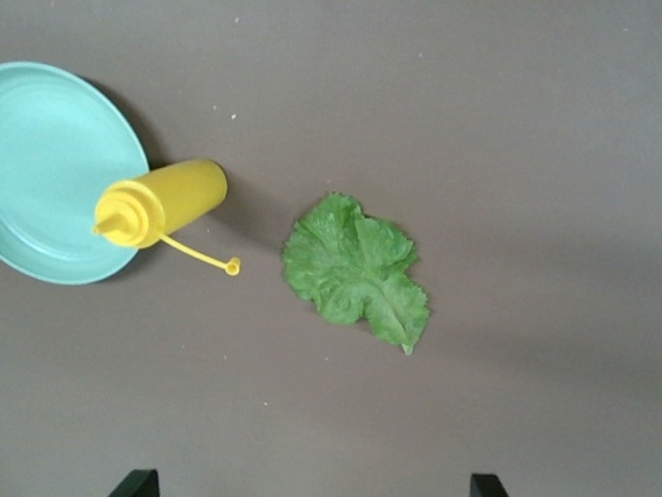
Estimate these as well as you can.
Keeping the green lettuce leaf visible while masking the yellow squeeze bottle seen at (139, 209), from which side of the image should a card slide in: left or right? Answer: Left
Were this image turned on its side clockwise, would the yellow squeeze bottle seen at (139, 209) be shown above or below the green lettuce leaf? Answer: Above
